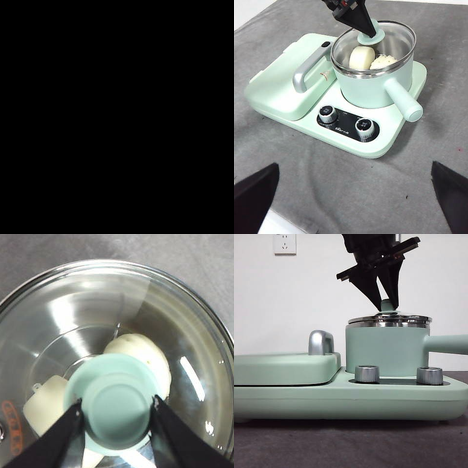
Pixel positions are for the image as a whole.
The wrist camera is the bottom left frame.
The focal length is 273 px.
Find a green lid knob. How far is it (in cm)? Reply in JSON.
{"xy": [116, 391], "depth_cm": 10.6}
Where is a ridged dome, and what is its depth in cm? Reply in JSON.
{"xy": [142, 351], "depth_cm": 17.5}
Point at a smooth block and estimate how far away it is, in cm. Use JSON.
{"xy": [45, 406], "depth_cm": 17.0}
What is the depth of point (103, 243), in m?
0.31
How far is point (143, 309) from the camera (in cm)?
17.2
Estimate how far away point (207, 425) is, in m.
0.17
